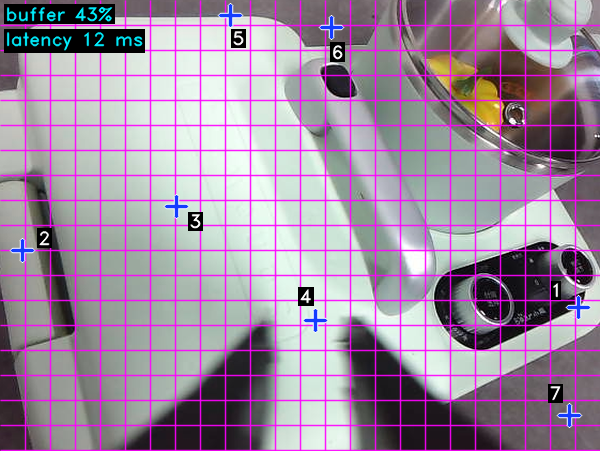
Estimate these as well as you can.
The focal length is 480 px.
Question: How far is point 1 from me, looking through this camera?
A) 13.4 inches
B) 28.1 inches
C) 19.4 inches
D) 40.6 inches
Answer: A)

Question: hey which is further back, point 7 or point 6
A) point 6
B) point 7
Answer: A)

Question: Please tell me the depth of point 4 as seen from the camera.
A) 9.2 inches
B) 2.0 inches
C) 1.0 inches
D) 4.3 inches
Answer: A)

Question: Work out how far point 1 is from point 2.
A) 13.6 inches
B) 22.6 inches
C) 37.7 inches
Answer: A)

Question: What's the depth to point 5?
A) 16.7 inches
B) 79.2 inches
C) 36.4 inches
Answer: A)

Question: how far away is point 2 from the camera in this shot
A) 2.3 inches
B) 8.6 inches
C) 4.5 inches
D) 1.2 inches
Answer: B)

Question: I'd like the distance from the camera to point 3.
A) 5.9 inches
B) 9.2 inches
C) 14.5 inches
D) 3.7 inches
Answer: B)

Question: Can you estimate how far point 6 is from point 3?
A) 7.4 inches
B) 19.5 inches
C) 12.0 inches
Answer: C)

